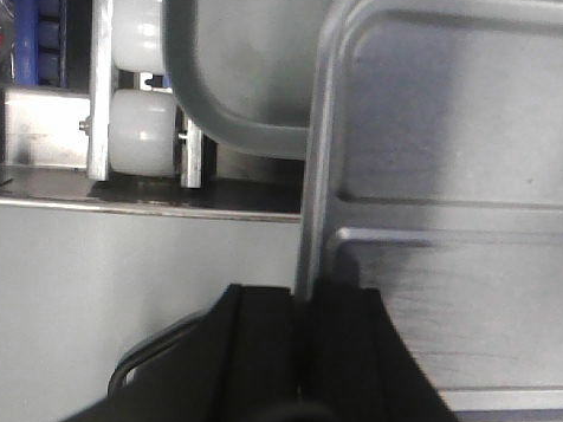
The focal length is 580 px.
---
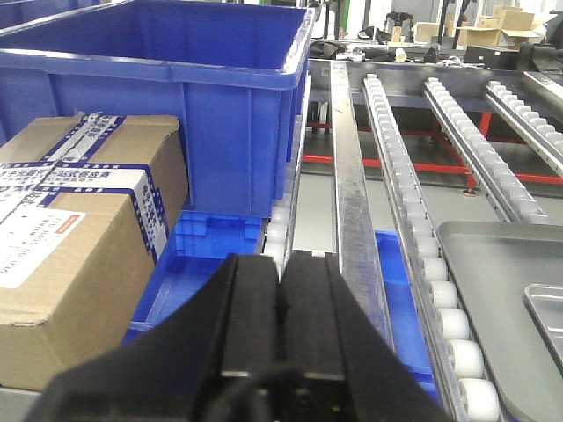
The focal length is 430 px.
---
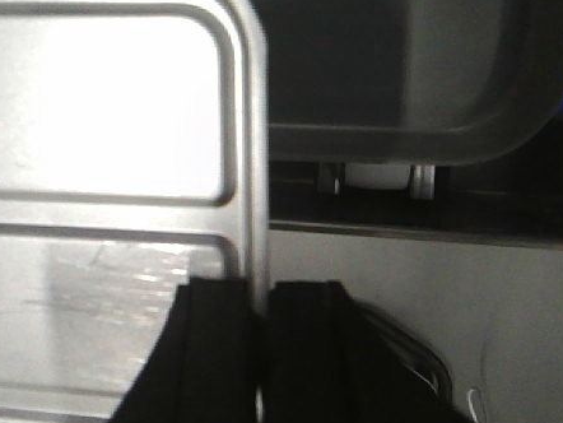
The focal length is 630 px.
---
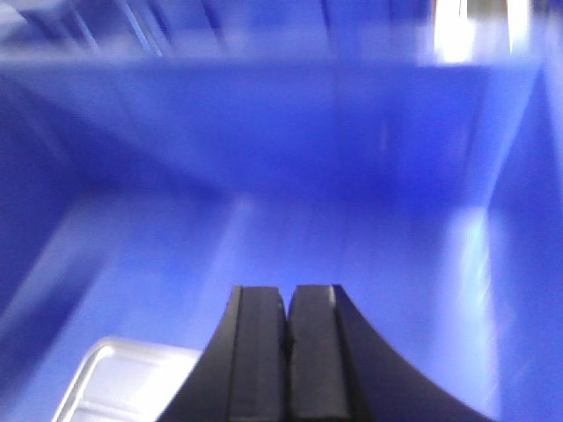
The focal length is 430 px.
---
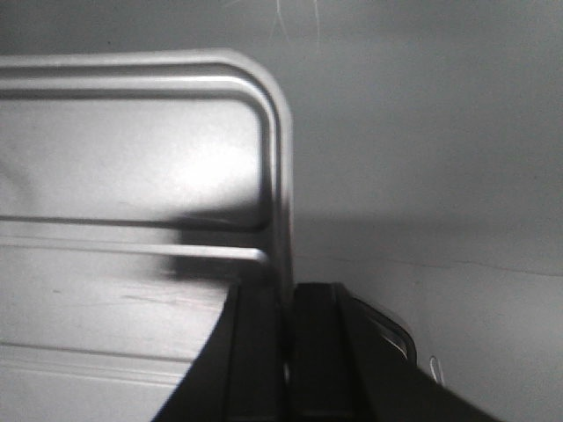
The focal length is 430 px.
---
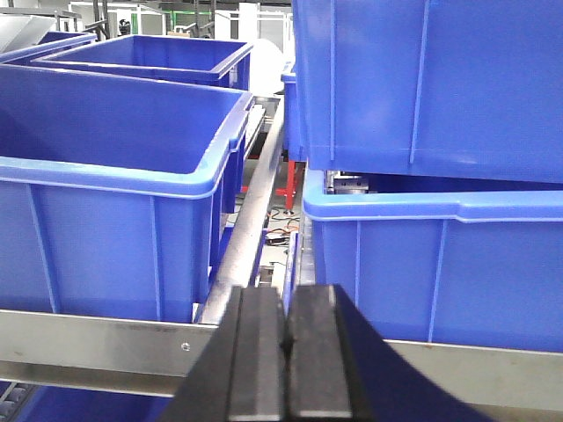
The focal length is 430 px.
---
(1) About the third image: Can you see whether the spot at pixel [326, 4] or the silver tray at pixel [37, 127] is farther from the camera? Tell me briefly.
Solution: Looks like the spot at pixel [326, 4].
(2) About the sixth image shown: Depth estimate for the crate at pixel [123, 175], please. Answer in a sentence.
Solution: The depth is 35 centimetres.
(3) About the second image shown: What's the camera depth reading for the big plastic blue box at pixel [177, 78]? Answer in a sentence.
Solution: The big plastic blue box at pixel [177, 78] sits about 40 centimetres away.
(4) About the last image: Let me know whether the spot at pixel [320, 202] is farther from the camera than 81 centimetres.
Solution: nope
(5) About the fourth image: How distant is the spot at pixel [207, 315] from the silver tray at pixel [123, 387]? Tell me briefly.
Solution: Roughly 8 centimetres in a straight line.
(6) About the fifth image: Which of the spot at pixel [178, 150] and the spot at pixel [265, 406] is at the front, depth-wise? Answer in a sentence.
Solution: I'd say the spot at pixel [265, 406].
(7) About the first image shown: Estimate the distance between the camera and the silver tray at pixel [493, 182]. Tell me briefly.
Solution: Approximately 14 centimetres.
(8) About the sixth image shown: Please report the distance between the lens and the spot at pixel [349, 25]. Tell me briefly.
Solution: 33 centimetres.
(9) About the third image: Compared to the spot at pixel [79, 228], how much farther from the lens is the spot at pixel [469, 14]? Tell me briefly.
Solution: Close to 8 centimetres.
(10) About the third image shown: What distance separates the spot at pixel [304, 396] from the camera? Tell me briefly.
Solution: Looks like 9 centimetres.
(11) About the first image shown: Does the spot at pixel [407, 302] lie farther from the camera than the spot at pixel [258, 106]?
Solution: nope
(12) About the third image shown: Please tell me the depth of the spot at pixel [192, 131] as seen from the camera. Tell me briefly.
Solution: Estimated at 13 centimetres.
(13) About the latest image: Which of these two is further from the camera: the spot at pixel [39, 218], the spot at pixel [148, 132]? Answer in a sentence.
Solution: The spot at pixel [148, 132] is further.
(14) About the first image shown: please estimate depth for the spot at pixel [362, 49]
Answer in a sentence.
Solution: It's about 13 centimetres away.
